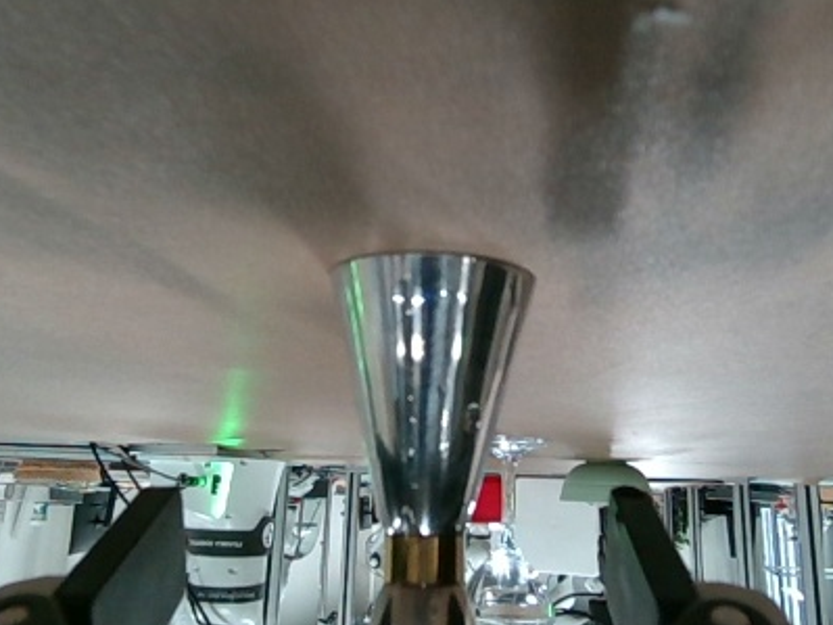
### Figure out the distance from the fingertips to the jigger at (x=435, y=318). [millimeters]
~52 millimeters.

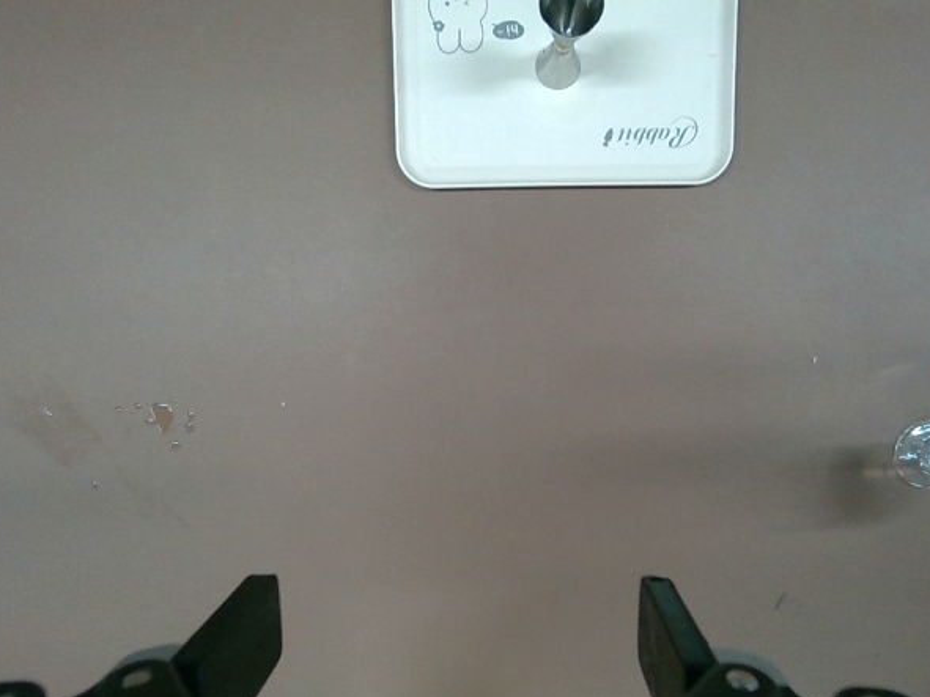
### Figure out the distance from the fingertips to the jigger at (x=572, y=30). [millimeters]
~441 millimeters.

